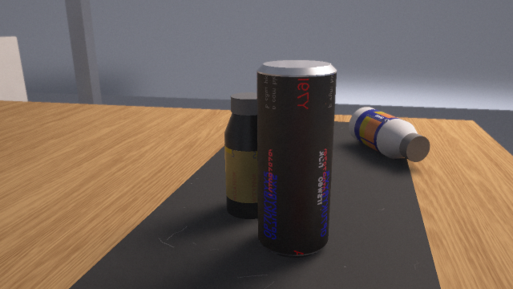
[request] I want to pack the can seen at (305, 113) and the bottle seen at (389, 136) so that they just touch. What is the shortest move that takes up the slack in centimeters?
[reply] 17.3
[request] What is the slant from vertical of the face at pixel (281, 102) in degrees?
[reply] 0
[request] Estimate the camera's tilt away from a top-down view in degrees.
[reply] 72
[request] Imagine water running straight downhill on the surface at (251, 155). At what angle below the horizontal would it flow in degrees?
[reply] 90
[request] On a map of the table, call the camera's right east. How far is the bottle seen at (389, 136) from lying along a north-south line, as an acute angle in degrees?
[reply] 16
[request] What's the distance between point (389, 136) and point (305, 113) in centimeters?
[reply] 24.4
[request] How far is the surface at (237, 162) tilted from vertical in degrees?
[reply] 0
